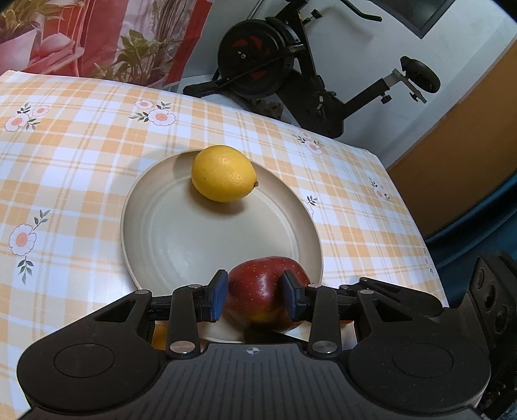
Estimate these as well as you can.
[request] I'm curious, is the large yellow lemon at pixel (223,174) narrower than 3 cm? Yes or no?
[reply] No.
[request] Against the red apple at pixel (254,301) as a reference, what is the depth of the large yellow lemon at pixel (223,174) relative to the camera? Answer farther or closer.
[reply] Farther.
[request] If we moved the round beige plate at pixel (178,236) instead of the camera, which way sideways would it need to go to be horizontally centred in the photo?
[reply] Right.
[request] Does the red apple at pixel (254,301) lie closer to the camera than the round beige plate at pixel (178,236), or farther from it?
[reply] Closer.
